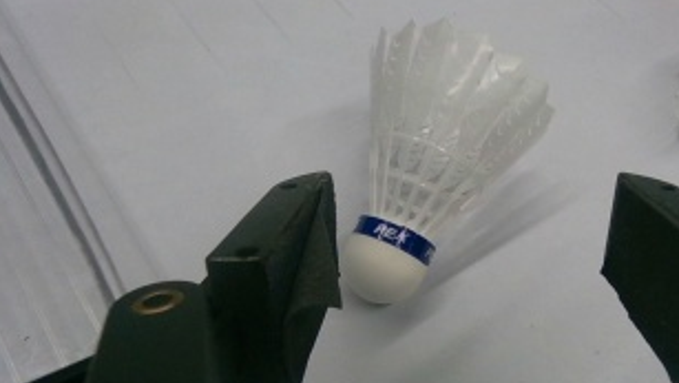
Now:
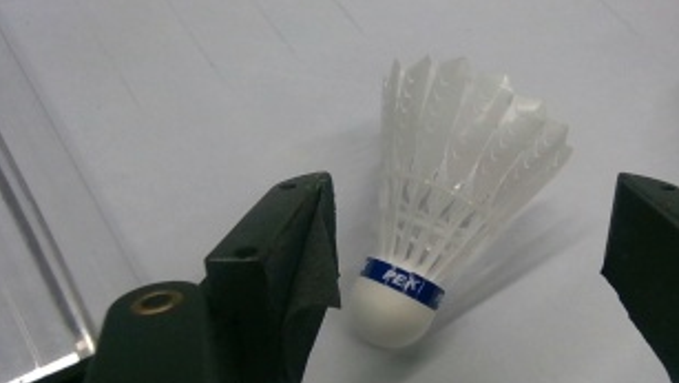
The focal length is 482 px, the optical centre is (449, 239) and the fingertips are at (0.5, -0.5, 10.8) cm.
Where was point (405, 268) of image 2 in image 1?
[396, 222]
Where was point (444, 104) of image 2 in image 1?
[428, 64]
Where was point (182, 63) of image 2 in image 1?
[179, 48]
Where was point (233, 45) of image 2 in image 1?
[228, 31]
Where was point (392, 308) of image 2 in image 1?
[385, 263]
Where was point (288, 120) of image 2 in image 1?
[282, 99]
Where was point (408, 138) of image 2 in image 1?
[394, 99]
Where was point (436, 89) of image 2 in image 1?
[420, 50]
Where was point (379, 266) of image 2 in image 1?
[371, 222]
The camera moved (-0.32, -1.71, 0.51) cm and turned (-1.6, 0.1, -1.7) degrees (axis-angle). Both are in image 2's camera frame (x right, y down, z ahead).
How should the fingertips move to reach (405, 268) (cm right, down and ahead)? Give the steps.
Same point in image 1: (396, 222)
Lens distortion: small
Without the rotation = (396, 222) rotated by (1.6, -0.1, 1.7) degrees = (396, 207)
Shift in y = 207 - 268 = -61 px
Pixels from centre = 207 - 239 = -32 px
Depth = (focal length × move down - pixels from centre × move ahead) / shift = (482 × (-1.71) - (-32) × 0.51) / (-61) = (-824.22 - (-16.32)) / (-61) = -807.9 / (-61) = 13.2 cm
Right of the camera = (x - centre x) × depth / focal length = (405 - 449) × 13.2 / 482 = -1.2 cm
Down from the camera = (y - centre y) × depth / focal length = (268 - 239) × 13.2 / 482 = 0.8 cm
From the fingertips = (right, down, depth) - fingertips = (-1.2, 0.8, 13.2) - (0.5, -0.5, 10.8) = (-1.7, 1.3, 2.4) cm
Would the fingertips close on that exact spot? no
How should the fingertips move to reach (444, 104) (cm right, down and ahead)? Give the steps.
Same point in image 1: (428, 64)
Lens distortion: small
Without the rotation = (428, 64) rotated by (1.6, -0.1, 1.7) degrees = (432, 48)
Shift in y = 48 - 104 = -56 px
Pixels from centre = 48 - 239 = -191 px
Depth = (focal length × move down - pixels from centre × move ahead) / shift = (482 × (-1.71) - (-191) × 0.51) / (-56) = (-824.22 - (-97.41)) / (-56) = -726.81 / (-56) = 13.0 cm
Right of the camera = (x - centre x) × depth / focal length = (444 - 449) × 13.0 / 482 = -0.1 cm
Down from the camera = (y - centre y) × depth / focal length = (104 - 239) × 13.0 / 482 = -3.6 cm
From the fingertips = (right, down, depth) - fingertips = (-0.1, -3.6, 13.0) - (0.5, -0.5, 10.8) = (-0.6, -3.1, 2.2) cm
Would the fingertips close on that exact spot? no
